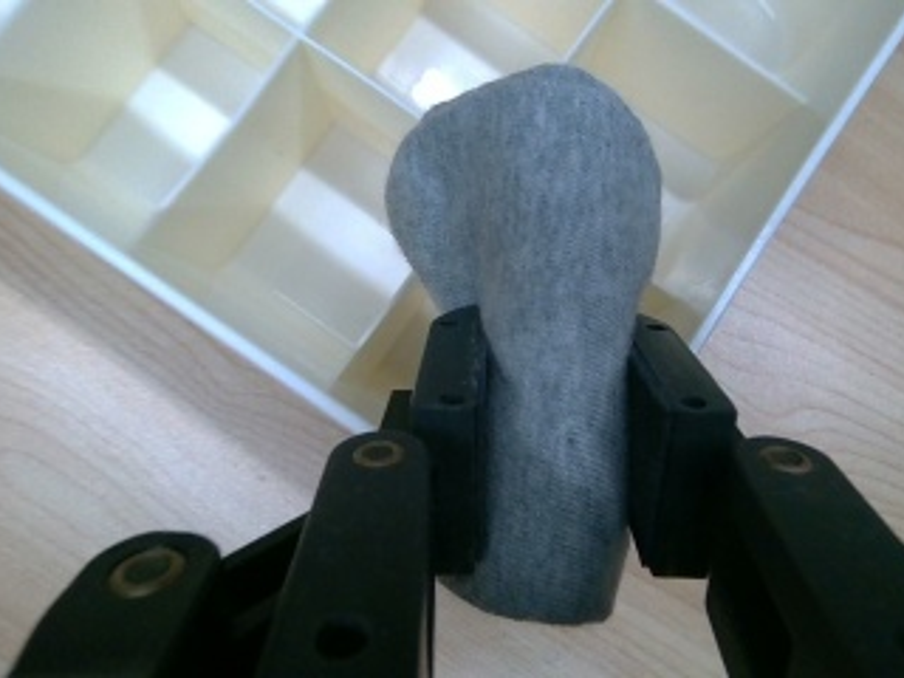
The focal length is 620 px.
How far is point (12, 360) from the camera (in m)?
0.186
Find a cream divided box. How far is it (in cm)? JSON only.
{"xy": [190, 125], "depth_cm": 19.4}
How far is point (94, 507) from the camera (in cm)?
18.4
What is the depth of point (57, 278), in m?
0.189
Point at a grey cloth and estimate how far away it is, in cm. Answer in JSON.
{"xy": [524, 173], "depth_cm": 8.0}
